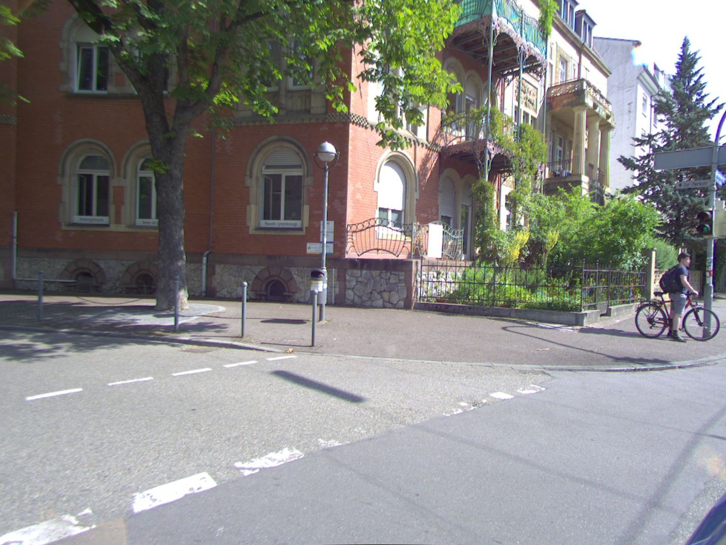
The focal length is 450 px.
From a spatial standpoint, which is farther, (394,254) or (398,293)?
(394,254)

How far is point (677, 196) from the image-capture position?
20187 mm

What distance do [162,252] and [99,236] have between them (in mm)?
5545

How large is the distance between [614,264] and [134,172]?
1571cm

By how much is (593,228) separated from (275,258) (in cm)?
1129

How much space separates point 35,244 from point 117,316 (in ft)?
24.3

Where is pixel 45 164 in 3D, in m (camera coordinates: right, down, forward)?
(-10.16, -3.32, 14.80)

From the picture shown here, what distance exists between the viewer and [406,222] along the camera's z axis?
12.2m

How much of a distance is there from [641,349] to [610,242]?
6873 millimetres

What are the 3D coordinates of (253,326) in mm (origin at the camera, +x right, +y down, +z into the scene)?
(-2170, 1027, 9090)

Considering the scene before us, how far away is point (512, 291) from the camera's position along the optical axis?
11744 millimetres

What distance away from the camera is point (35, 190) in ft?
48.5

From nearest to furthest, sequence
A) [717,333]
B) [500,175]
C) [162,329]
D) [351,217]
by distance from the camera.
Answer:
1. [162,329]
2. [717,333]
3. [351,217]
4. [500,175]

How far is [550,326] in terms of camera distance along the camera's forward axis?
1005cm

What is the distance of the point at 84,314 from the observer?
32.8 ft

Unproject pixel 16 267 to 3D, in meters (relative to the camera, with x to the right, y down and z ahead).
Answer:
(-11.03, -0.16, 14.81)

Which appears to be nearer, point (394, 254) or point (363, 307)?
point (363, 307)

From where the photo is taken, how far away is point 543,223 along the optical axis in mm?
15691

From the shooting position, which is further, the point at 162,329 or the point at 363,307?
the point at 363,307

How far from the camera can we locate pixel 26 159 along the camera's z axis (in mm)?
14814

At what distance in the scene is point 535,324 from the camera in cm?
1024

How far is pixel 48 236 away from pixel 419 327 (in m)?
12.6

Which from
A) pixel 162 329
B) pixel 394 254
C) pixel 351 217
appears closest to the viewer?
pixel 162 329
